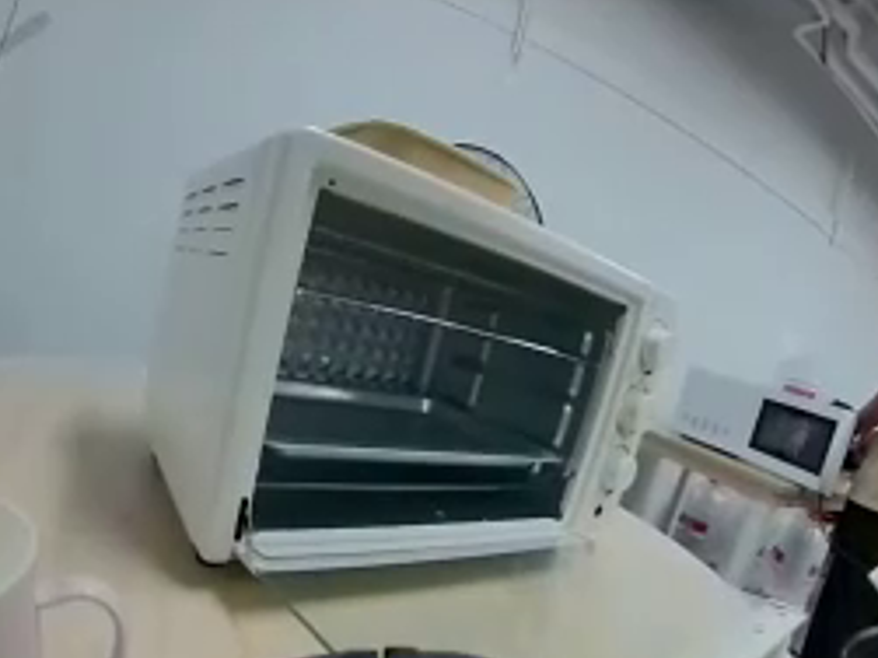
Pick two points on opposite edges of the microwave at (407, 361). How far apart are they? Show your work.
True size ~ 25.4 cm
Edges: (372, 565), (440, 179)
Apparent size = sqrt((440 - 372)**2 + (565 - 179)**2) = 392 px
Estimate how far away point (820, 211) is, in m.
2.496
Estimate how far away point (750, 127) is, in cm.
217.9
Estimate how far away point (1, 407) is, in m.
0.498
